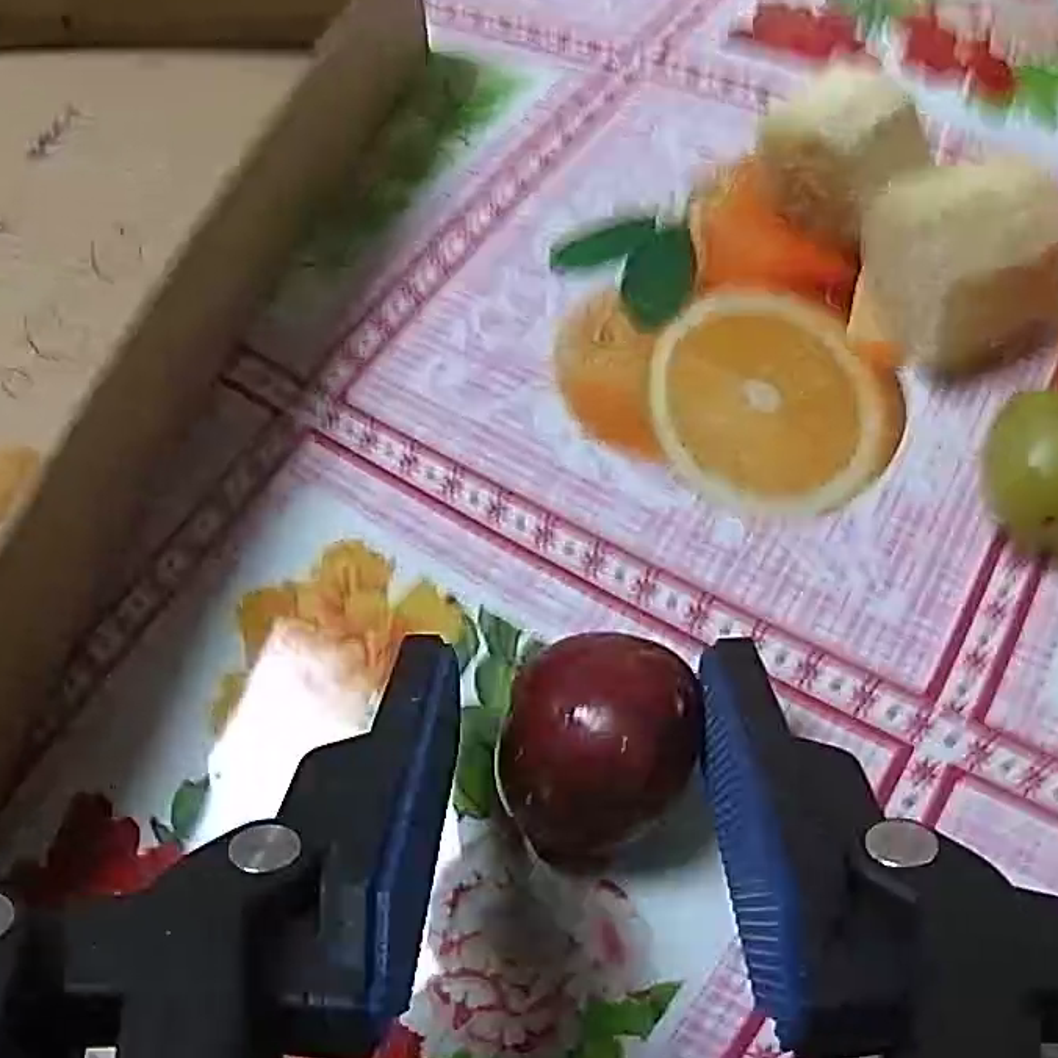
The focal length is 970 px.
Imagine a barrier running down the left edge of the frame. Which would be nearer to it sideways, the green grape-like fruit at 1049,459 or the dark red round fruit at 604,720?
The dark red round fruit
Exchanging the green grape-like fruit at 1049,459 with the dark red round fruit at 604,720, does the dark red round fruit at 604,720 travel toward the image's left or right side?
Right
